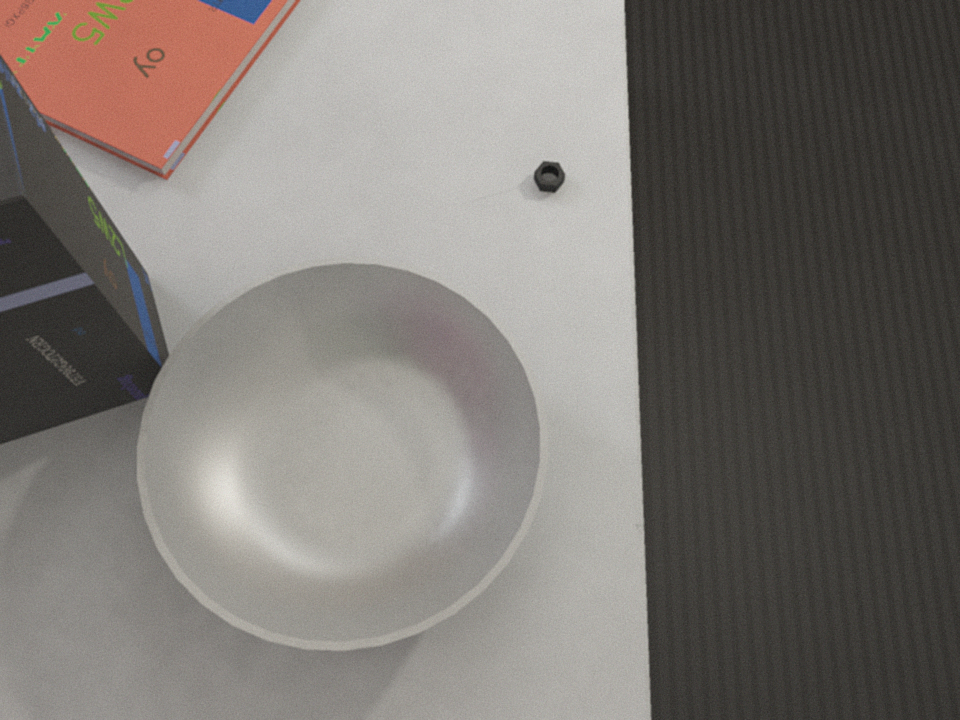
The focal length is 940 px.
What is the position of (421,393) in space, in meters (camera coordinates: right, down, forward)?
(-0.025, 0.014, 0.397)

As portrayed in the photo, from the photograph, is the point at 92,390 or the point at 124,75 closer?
the point at 92,390

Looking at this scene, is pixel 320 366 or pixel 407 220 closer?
pixel 320 366

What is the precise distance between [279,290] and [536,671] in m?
0.182

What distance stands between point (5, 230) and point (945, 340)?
3.629 ft

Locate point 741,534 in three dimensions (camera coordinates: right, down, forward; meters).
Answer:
(0.289, 0.193, 1.035)

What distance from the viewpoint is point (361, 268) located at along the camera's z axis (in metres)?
0.382

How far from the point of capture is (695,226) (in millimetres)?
1180

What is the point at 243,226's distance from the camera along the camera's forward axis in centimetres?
43.0

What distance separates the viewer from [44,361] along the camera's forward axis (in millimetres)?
341

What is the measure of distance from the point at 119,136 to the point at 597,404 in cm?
25.2

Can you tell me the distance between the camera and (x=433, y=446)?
1.275ft

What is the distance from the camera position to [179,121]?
43.9 centimetres

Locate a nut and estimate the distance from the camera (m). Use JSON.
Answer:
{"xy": [550, 169], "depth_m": 0.441}

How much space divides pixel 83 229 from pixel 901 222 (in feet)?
3.626

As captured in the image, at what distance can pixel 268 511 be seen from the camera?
1.236ft

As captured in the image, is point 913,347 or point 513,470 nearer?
point 513,470

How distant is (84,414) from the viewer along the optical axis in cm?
39.1
